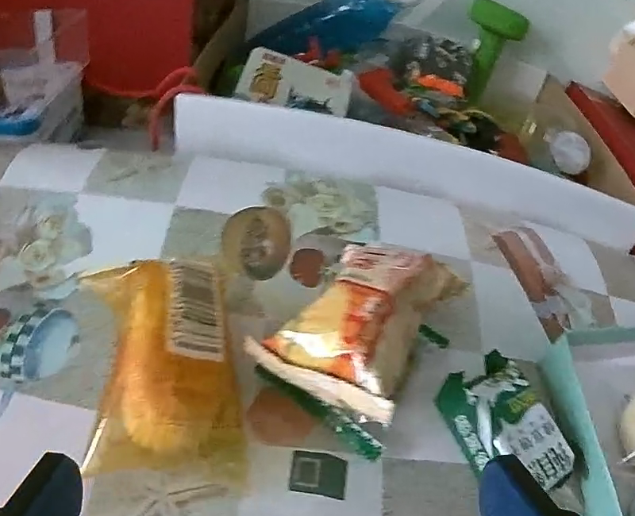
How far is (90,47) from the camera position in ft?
1.308

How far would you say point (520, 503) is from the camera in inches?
3.28

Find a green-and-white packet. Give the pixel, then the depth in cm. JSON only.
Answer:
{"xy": [509, 419], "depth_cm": 20.6}

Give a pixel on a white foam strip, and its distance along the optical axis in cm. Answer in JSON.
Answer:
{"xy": [399, 156], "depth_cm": 34.6}

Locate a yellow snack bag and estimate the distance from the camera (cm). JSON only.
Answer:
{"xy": [168, 371], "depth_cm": 16.8}

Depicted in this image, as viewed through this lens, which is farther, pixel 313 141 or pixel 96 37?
pixel 96 37

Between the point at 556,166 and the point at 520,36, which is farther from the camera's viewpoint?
the point at 520,36

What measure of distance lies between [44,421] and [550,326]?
29.0 centimetres

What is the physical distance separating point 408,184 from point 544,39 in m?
0.396

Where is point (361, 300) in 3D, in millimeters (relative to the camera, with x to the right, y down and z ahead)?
(16, 16, 180)

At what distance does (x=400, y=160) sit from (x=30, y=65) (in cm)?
29.5

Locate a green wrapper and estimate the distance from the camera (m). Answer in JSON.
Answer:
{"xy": [344, 425], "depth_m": 0.205}

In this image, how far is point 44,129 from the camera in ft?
1.175

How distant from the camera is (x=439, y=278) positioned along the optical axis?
216 mm

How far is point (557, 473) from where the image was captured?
0.630 ft

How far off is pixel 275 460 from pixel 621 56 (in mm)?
660

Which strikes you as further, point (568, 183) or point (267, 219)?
point (568, 183)

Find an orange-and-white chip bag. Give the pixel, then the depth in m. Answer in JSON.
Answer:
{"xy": [347, 332], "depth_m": 0.170}

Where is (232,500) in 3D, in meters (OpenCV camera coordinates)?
(-0.034, 0.098, 0.178)

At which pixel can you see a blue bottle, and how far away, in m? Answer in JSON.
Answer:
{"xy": [334, 13], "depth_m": 0.494}

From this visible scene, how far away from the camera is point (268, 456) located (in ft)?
0.644

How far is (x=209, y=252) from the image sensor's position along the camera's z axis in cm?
26.5

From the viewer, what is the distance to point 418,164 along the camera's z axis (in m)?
0.349
